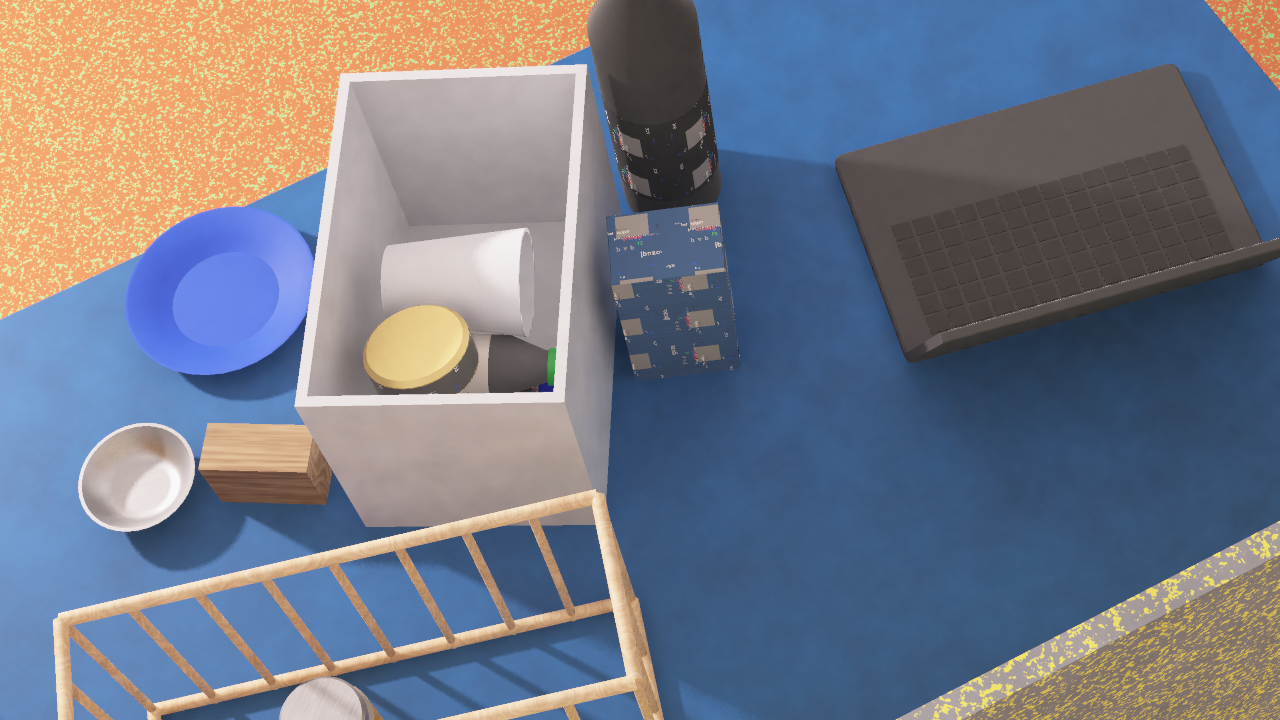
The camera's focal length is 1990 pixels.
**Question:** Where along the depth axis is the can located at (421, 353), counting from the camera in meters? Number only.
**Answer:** 1.52

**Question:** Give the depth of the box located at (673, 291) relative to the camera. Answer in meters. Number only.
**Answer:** 1.56

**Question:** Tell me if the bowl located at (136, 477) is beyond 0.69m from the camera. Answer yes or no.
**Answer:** Yes.

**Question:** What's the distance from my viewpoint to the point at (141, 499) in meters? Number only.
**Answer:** 1.68

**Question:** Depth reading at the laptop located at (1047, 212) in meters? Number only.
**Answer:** 1.70

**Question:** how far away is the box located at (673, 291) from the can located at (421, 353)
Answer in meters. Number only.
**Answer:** 0.20

